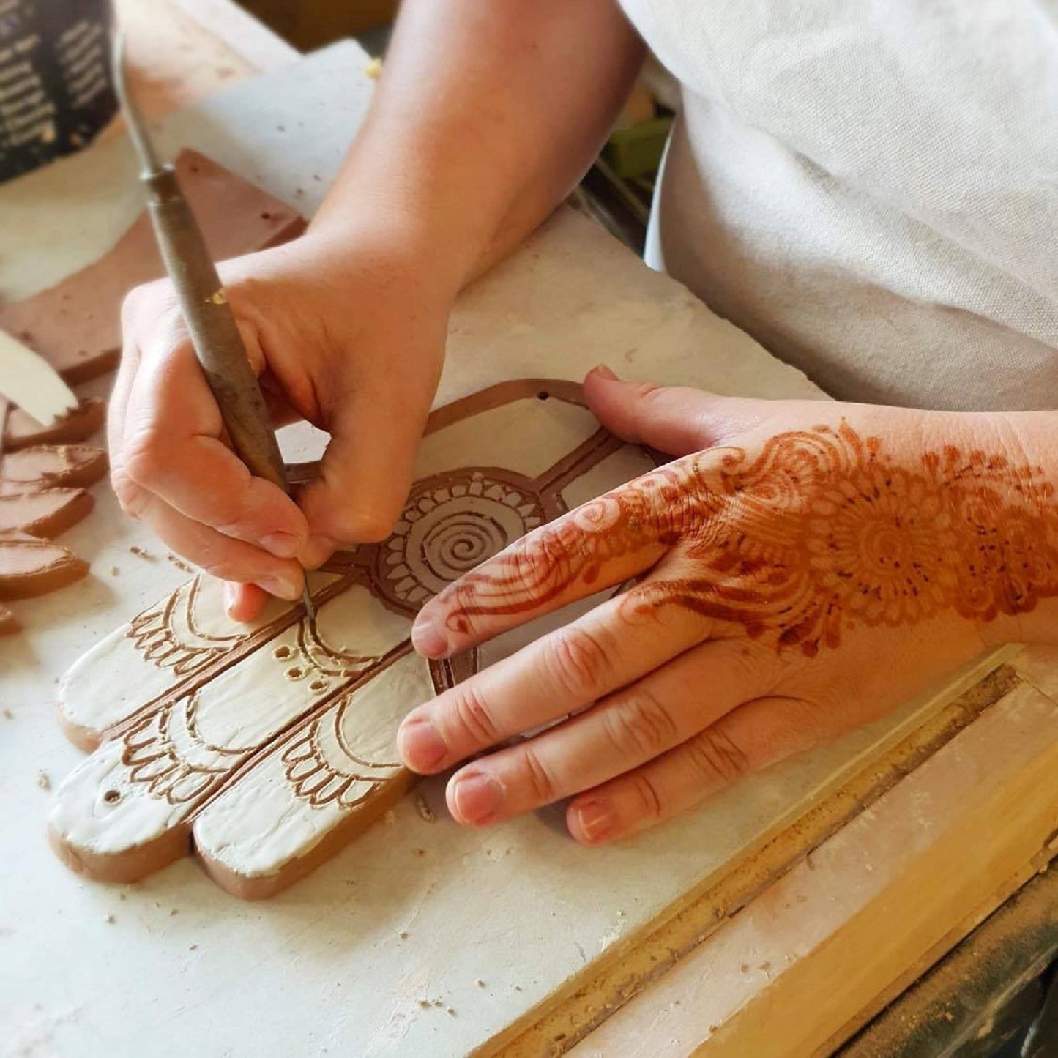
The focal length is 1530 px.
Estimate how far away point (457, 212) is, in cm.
48.2
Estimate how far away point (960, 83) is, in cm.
39.1
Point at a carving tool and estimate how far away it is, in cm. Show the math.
Position in the image: (206, 306)
Edge pixels: (118, 35), (312, 619)
Apparent size = √((312 - 118)² + (619 - 35)²) = 615 px
Real size ≈ 14.6 cm
Depth = focal length · real size / apparent size = 1530 · 14.6 / 615 = 36.3 cm
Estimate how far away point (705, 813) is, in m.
0.401
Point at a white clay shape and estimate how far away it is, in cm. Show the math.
Position in the image: (299, 682)
Edge pixels: (75, 867), (587, 415)
Apparent size = √((587 - 75)² + (867 - 415)²) = 683 px
Real size ≈ 18.4 cm
Depth = focal length · real size / apparent size = 1530 · 18.4 / 683 = 41.2 cm
